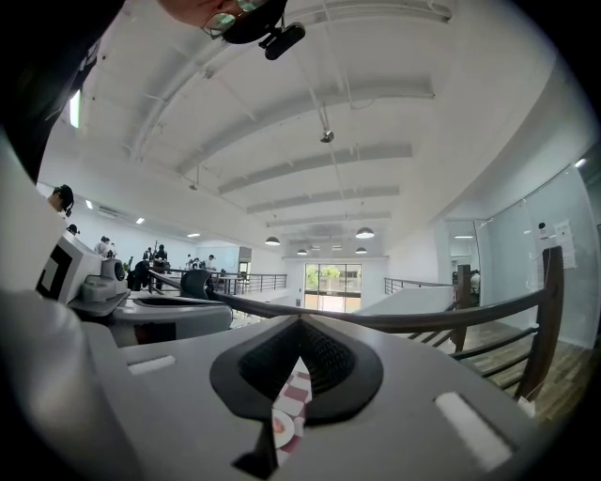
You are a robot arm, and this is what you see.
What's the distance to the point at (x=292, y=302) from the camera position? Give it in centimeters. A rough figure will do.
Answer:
626 cm
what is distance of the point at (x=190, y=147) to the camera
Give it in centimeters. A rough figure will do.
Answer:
224 cm
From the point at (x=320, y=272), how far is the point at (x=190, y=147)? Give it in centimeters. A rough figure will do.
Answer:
599 cm
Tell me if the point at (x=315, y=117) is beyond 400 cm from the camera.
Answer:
no
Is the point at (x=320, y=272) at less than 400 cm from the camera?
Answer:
no
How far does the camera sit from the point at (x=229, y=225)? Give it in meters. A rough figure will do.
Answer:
4.65 m
